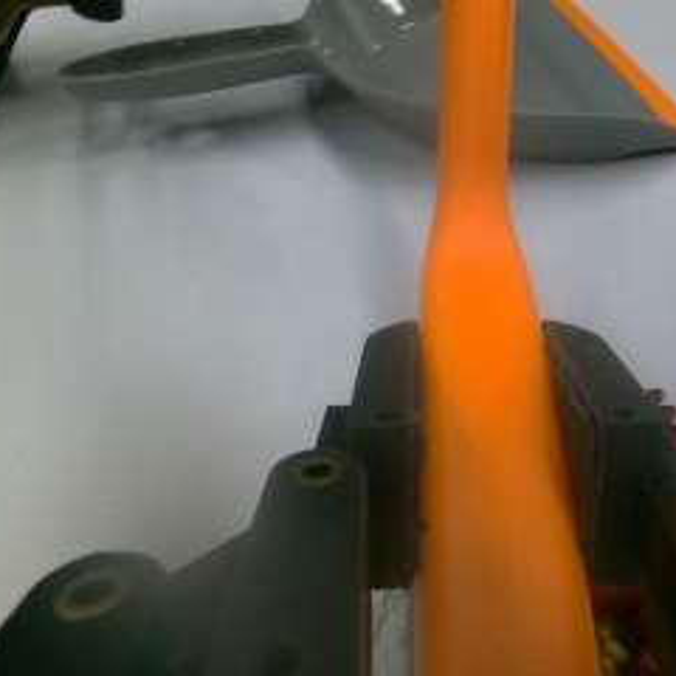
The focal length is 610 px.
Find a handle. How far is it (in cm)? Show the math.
Location: (178, 66)
Edges: (64, 85), (309, 45)
Apparent size = √((309 - 64)² + (85 - 45)²) = 248 px
True size ≈ 10.0 cm
Distance from the camera = focal length × true size / apparent size = 610 × 10.0 / 248 = 24.6 cm
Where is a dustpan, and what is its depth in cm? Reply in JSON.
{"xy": [564, 91], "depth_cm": 27.8}
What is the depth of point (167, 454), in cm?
17.3
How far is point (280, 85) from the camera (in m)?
0.31
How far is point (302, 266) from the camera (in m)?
0.22
